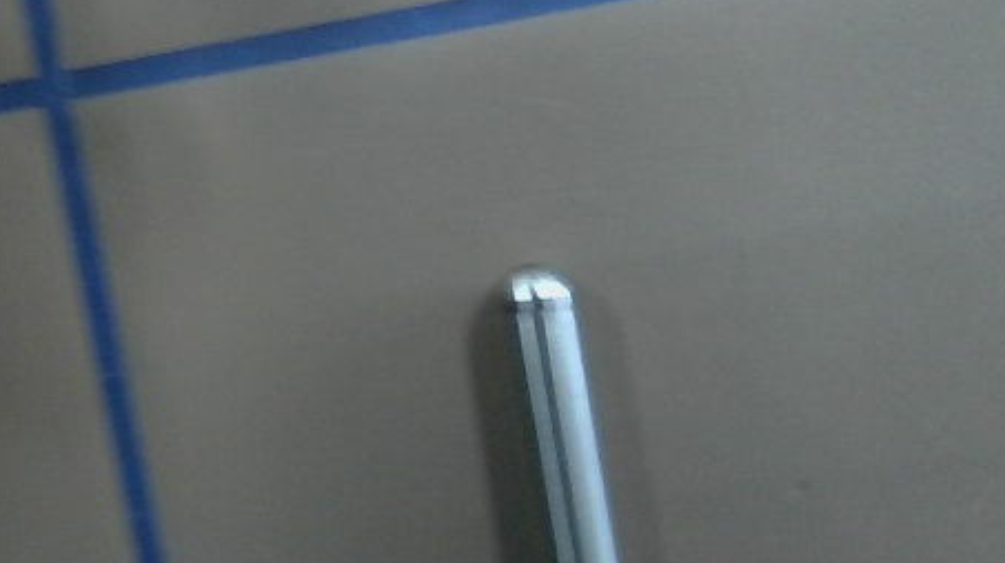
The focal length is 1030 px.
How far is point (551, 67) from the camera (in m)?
0.311
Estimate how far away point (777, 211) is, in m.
0.307
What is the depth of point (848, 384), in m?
0.308
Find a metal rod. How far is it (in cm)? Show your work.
Location: (544, 311)
Opposite edges: (544, 479), (599, 470)
Size in pixels = √((599 - 544)² + (479 - 470)²) = 56 px
Real size ≈ 1.7 cm
Distance from the camera = focal length · real size / size in pixels = 1030 · 1.7 / 56 = 31.3 cm
